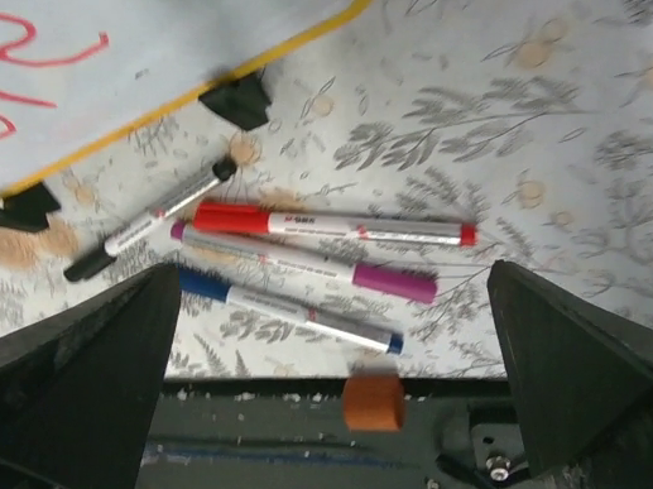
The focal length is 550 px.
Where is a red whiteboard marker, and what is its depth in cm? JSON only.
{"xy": [221, 217], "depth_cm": 27.7}
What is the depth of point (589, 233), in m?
0.24
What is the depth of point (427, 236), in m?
0.26
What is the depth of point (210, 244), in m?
0.29
